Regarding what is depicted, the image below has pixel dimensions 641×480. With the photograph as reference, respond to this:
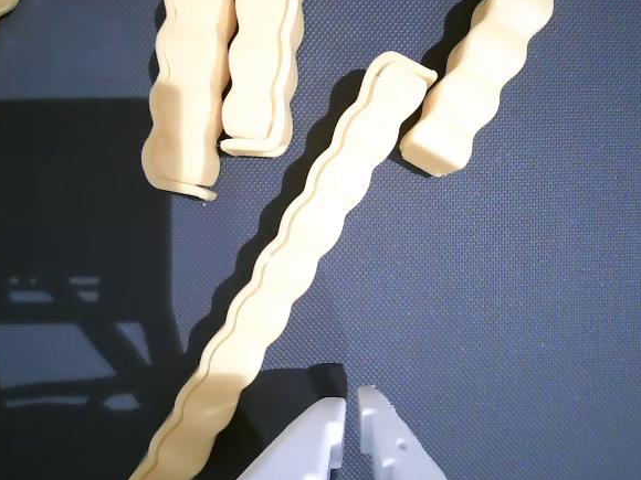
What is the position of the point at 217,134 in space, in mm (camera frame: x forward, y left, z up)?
(99, 27, 27)

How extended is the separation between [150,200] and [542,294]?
0.361 feet

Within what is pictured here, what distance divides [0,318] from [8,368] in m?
0.014

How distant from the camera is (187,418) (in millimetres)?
89

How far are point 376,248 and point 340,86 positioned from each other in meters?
0.045

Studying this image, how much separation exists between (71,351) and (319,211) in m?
0.078

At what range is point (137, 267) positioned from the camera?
0.334 feet

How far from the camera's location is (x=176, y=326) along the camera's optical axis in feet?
0.332

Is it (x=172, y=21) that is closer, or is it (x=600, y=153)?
(x=172, y=21)

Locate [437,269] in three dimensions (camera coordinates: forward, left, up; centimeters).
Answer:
(10.7, -3.2, -0.8)

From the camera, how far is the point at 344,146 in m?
0.092

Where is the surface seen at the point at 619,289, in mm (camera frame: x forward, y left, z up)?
(111, -82, -14)

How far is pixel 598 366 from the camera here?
0.356 feet

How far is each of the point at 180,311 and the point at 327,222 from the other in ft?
0.156

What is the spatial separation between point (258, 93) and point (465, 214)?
63 mm

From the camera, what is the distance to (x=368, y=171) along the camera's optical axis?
9.3 centimetres

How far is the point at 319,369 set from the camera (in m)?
0.103

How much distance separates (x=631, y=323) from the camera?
0.110 metres

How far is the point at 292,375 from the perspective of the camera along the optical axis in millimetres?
103
